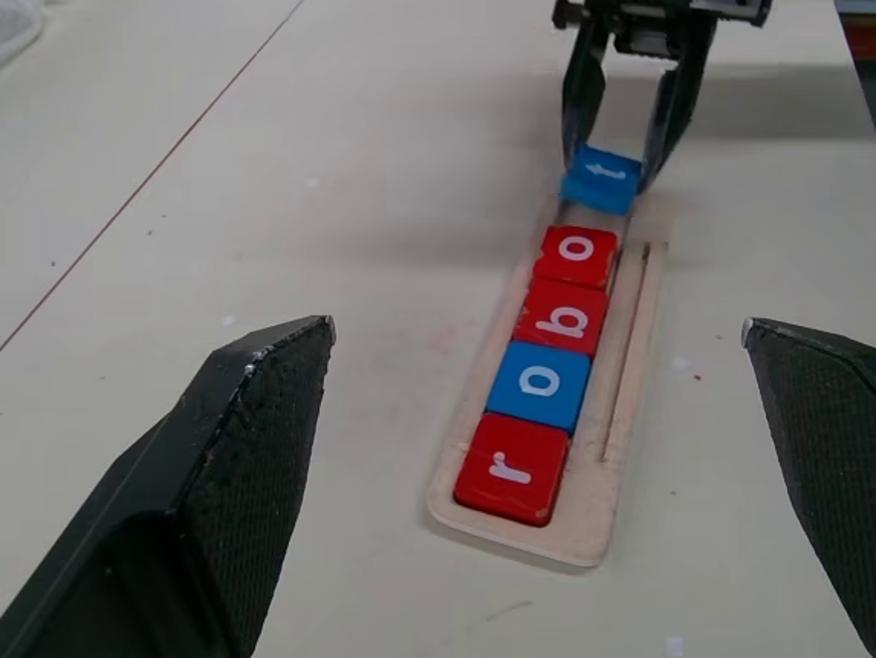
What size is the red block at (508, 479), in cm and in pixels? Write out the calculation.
True span ≈ 3.2 cm
Endpoints: (499, 515), (524, 422)
Span in pixels = √((524 - 499)² + (515 - 422)²) = 96 px
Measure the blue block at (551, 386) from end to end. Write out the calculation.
True span ≈ 3.1 cm
Endpoints: (499, 372), (583, 396)
Span in pixels = √((583 - 499)² + (396 - 372)²) = 87 px
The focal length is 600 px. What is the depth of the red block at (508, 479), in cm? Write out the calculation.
Distance = focal length × true span / span in pixels = 600 × 3.2 / 96 = 20.0 cm
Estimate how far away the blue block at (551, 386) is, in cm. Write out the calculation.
Distance = focal length × true span / span in pixels = 600 × 3.1 / 87 = 21.4 cm
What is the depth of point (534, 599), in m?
0.173
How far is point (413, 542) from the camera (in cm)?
18.5
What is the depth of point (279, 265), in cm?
26.5
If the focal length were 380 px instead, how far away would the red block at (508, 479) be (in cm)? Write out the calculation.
Distance = focal length × true span / span in pixels = 380 × 3.2 / 96 = 12.7 cm
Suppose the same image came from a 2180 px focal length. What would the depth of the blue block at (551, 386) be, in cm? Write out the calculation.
Distance = focal length × true span / span in pixels = 2180 × 3.1 / 87 = 77.7 cm
